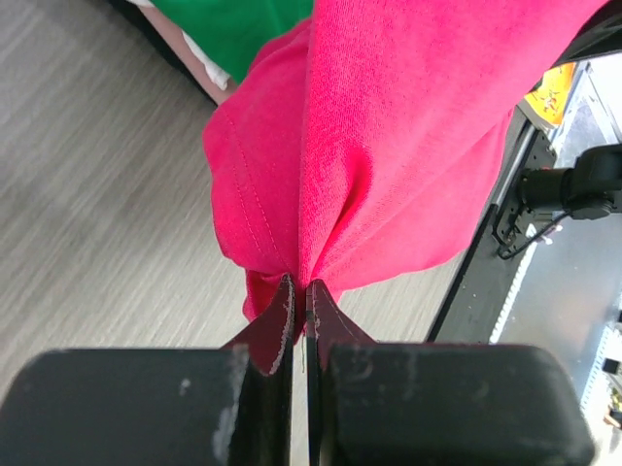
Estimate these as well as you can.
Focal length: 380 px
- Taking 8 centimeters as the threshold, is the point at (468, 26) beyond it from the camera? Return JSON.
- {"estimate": true}
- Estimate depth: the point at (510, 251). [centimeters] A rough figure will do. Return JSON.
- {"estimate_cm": 57}
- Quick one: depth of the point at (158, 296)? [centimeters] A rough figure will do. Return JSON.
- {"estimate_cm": 31}
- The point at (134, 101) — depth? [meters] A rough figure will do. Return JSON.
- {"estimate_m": 0.29}
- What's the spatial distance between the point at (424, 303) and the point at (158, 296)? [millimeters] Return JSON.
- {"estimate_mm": 320}
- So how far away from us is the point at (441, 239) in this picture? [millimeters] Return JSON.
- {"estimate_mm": 199}
